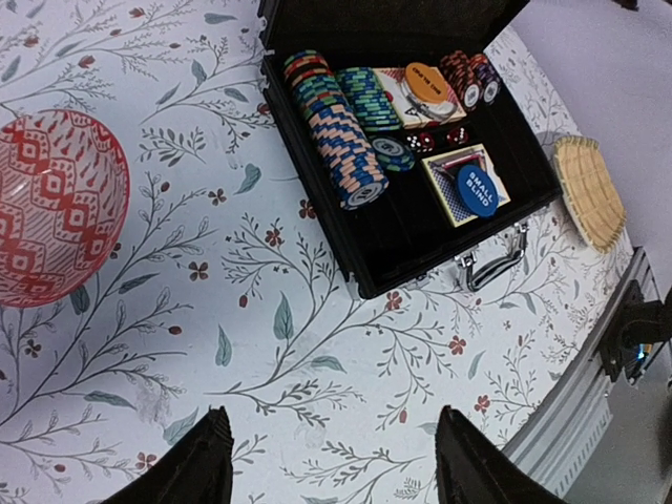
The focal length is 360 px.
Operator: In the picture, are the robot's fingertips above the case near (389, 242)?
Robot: No.
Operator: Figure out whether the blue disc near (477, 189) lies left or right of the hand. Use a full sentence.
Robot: To reach the blue disc near (477, 189), the hand has to go right.
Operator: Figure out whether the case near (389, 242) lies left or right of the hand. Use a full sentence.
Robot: To reach the case near (389, 242), the hand has to go right.
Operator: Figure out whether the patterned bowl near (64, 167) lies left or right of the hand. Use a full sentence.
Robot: To reach the patterned bowl near (64, 167), the hand has to go left.
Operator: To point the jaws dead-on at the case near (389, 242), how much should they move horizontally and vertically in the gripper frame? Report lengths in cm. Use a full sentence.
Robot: To center the case near (389, 242) on the tool axis, the gripper moves 4.2 cm to the right and 2.6 cm down.
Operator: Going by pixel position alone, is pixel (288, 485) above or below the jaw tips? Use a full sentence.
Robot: In the shot, pixel (288, 485) is below the jaw tips.
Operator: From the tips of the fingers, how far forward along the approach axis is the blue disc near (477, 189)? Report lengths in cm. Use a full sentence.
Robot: The approach-axis offset between the TCP and the blue disc near (477, 189) is 22.0 cm.
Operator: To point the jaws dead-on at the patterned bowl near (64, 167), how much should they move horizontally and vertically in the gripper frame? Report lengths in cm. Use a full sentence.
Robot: The in-plane displacement from the gripper axis to the patterned bowl near (64, 167) amounts to 17.9 cm to the left and 5.4 cm up.
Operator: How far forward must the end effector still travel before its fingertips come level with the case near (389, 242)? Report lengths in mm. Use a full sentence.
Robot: Counting only the direction the gripper points, the case near (389, 242) is ahead of the jaw tips by 185 mm.
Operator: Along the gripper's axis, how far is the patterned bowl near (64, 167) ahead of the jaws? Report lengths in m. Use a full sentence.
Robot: Depth-wise, along the approach, the patterned bowl near (64, 167) lies in front of the fingers by 0.129 m.
